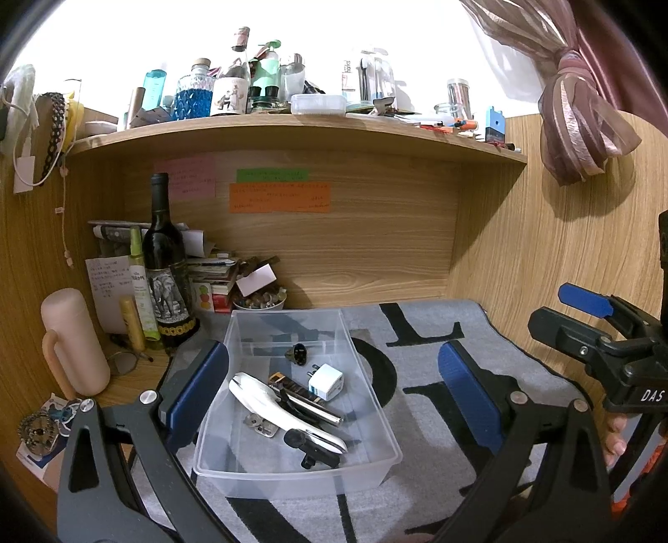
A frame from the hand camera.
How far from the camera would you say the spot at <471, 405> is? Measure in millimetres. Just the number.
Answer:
74
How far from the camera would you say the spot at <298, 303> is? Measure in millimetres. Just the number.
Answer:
570
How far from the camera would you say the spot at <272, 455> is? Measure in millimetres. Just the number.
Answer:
212
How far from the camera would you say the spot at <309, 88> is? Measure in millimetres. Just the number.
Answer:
360
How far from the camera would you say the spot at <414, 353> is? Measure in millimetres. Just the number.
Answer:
400
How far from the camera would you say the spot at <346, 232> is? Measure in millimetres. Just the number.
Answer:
543
